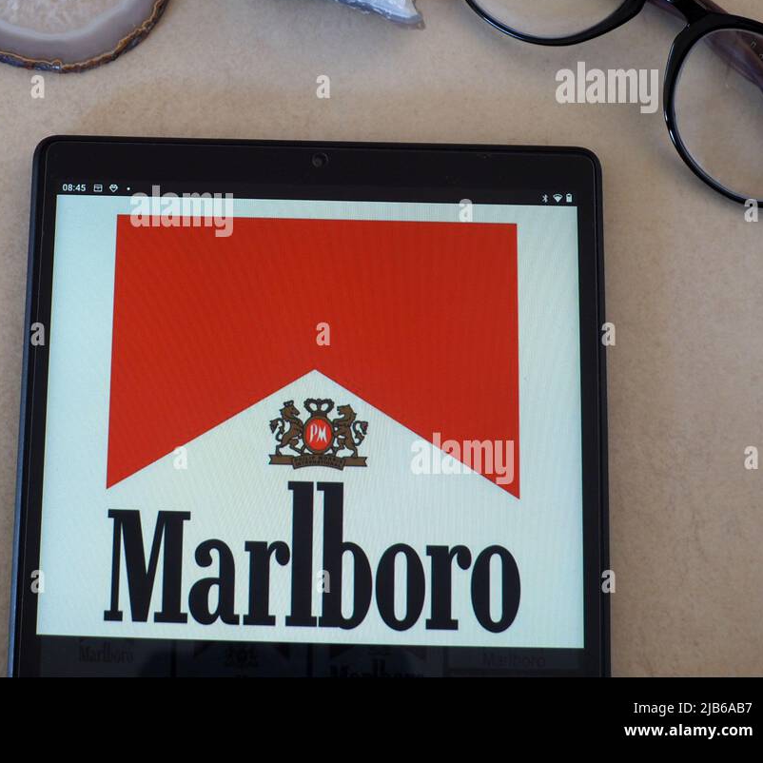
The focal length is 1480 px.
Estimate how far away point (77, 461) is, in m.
0.375
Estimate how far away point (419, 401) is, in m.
0.376
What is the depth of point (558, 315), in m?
0.379
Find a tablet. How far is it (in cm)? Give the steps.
Location: (312, 409)
Edge pixels: (25, 420), (603, 404)
Size in pixels = sqrt((603 - 25)**2 + (420 - 404)**2) = 578 px
Real size ~ 14.7 cm
Depth = focal length * real size / size in pixels = 1480 * 14.7 / 578 = 37.6 cm
